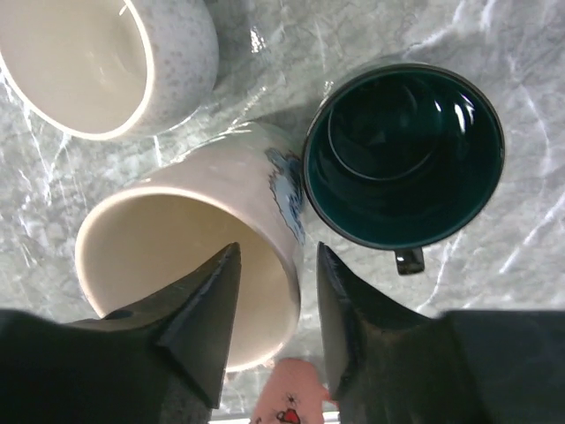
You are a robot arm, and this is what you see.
Which one is more in the foreground, the dark green-black mug at pixel (x=402, y=155) or the spot at (x=155, y=383)?
The spot at (x=155, y=383) is nearer.
At what distance from the camera does the spot at (x=306, y=66) appear? No need to be exact.
0.22 meters.
Which has the lower depth value, the spot at (x=225, y=203) or the spot at (x=344, y=212)?
The spot at (x=225, y=203) is nearer.
The spot at (x=380, y=123) to the dark green-black mug at pixel (x=402, y=155), how far? No need to be exact.
~0.03 meters
Is the spot at (x=440, y=145) more distant from the camera than 0.1 meters?
Yes
Tell me if the spot at (x=380, y=123) is farther away than the spot at (x=137, y=135).
Yes
